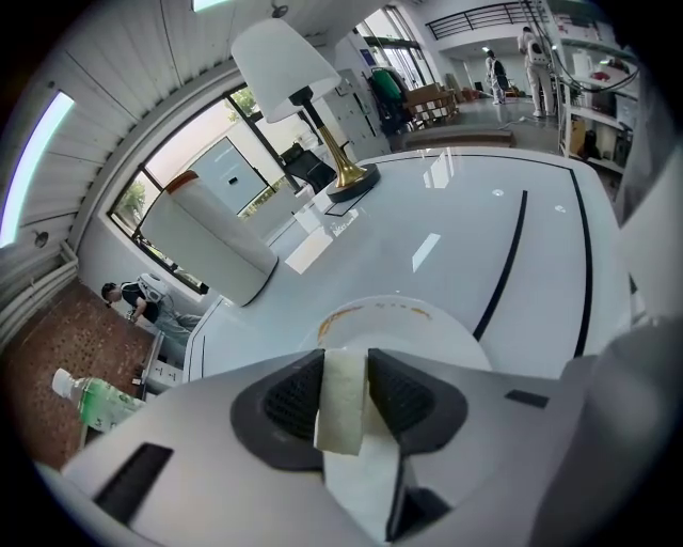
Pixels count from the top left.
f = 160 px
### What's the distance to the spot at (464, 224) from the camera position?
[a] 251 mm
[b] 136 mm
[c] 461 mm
[b] 136 mm

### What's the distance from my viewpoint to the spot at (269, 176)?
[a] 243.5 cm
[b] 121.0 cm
[a] 243.5 cm

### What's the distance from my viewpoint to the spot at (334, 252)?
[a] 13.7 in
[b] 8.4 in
[b] 8.4 in

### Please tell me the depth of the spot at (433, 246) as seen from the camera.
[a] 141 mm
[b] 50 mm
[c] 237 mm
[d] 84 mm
[a] 141 mm

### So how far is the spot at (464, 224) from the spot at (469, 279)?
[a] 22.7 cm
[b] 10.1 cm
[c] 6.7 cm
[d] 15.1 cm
[c] 6.7 cm

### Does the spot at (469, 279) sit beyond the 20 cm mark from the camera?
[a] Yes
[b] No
[b] No

